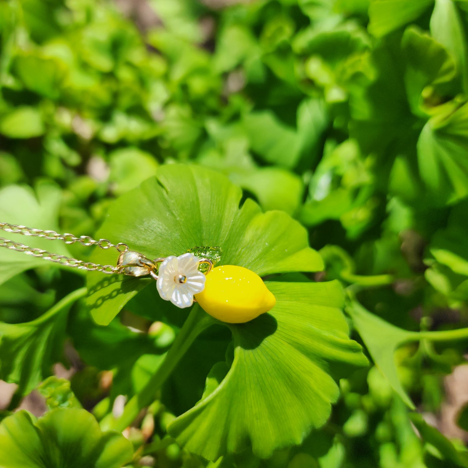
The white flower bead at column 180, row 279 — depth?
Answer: 11.0 centimeters
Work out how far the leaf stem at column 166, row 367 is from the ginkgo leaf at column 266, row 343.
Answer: 2.5 centimeters
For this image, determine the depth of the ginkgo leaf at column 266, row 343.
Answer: 11.3 centimeters
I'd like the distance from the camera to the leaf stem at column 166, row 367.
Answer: 12.3 centimeters
